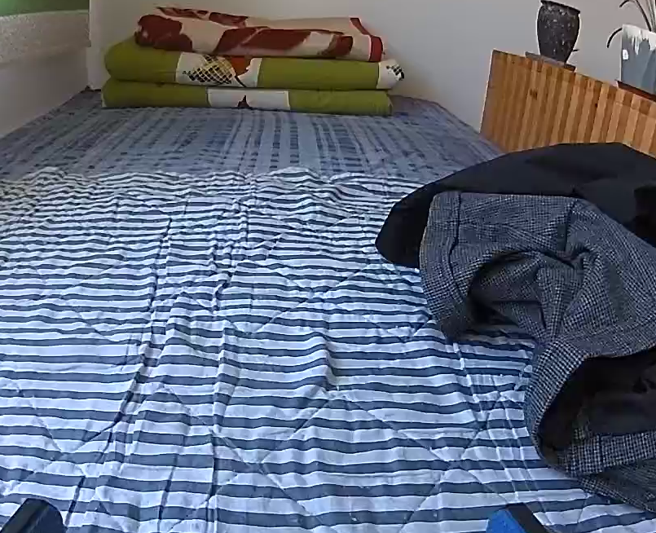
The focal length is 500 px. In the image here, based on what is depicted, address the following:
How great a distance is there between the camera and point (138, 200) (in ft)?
2.26

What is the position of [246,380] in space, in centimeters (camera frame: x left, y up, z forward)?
(6.2, -8.6, 38.1)

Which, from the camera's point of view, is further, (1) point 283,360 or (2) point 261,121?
(2) point 261,121

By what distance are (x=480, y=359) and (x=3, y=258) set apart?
53.6 cm

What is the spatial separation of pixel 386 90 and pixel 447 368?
3.646 feet

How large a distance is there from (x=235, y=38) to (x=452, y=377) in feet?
3.94

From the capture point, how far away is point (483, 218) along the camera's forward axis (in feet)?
1.44

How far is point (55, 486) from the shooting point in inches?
10.65

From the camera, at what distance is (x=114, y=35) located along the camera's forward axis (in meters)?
1.57

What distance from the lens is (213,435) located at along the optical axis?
1.072 feet

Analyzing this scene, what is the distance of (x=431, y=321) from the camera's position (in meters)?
0.48

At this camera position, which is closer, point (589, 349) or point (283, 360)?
point (589, 349)

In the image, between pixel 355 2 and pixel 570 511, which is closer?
pixel 570 511

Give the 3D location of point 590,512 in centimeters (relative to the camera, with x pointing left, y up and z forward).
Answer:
(-18.9, -16.0, 29.6)

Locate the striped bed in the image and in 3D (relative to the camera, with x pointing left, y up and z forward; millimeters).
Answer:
[190, 365], at (108, -77, 389)

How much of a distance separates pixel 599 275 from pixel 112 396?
368mm

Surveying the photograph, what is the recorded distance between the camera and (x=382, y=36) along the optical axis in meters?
1.62

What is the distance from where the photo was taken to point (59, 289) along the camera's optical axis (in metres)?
0.48
